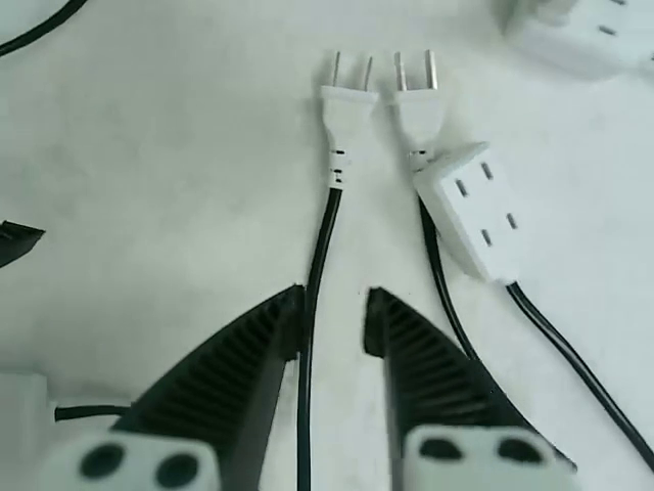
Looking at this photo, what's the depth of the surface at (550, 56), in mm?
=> 190 millimeters
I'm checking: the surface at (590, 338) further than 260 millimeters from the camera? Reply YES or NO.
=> NO
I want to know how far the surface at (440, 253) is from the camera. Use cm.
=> 19.6 centimeters
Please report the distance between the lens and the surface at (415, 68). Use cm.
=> 19.4 centimeters
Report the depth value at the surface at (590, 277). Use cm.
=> 19.9 centimeters
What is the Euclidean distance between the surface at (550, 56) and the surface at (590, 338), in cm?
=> 12.0 centimeters
